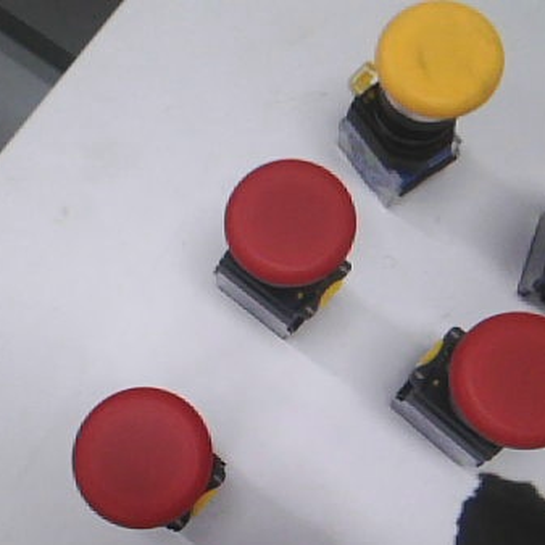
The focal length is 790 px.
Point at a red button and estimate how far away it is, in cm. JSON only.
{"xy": [291, 216], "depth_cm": 22.8}
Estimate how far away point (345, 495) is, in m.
0.286
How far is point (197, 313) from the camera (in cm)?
29.9
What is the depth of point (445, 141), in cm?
27.2
